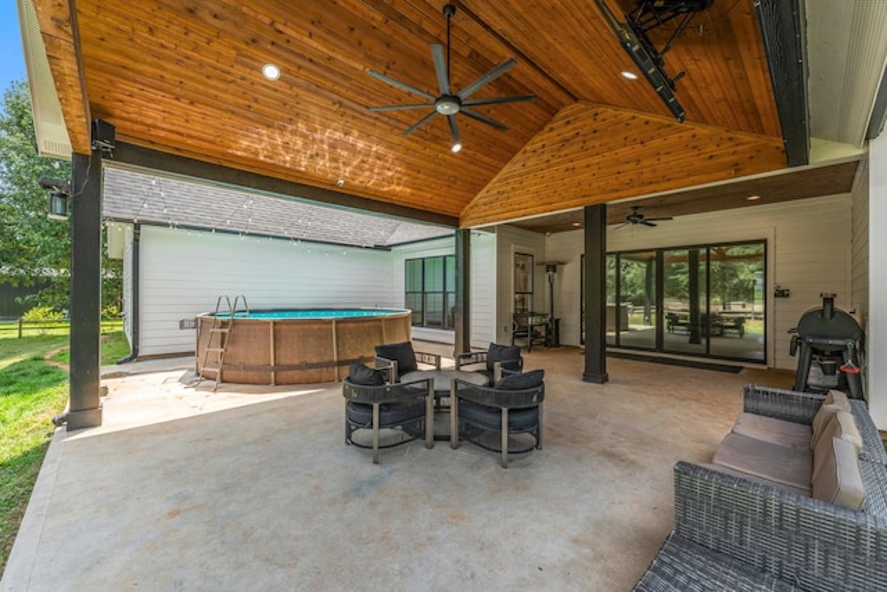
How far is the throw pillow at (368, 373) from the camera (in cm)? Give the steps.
Edge pixels: (348, 372), (385, 381)
True span: about 35.5 cm
Span in the image = sqrt((385 - 348)^2 + (381 - 372)^2) = 38 px
Focal length: about 370 px
Depth = focal length * true span / span in the image = 370 * 35.5 / 38 = 345.7 cm
